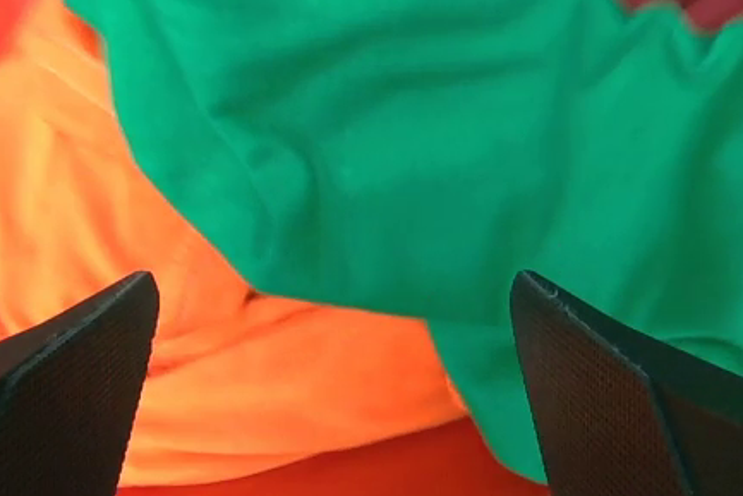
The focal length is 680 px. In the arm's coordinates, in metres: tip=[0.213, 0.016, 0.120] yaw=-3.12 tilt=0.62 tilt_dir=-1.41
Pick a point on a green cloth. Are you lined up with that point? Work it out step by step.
Green cloth: at (397, 119)
Going straight down, the gripper lands at: (341, 255)
Error right in the picture ≈ 0.013 m
Error up in the picture ≈ 0.035 m
Picture right, in the arm's axes = (cos(yaw), sin(yaw)) = (cos(-3.12), sin(-3.12)) = (-1.000, -0.022)
Picture up, in the arm's axes = (-sin(yaw), cos(yaw)) = (0.022, -1.000)
Move = error right × picture right + error up × picture up = 0.013 × (-1.000, -0.022) + 0.035 × (0.022, -1.000) = (-0.012, -0.035) m
Goal = tip + move = (0.213, 0.016) + (-0.012, -0.035) = (0.201, -0.019) m
Length of the move = √((-0.012)² + (-0.035)²) = 0.037 m
Lined up (within 0.02 m)? 0.037 ≥ 0.02, so no
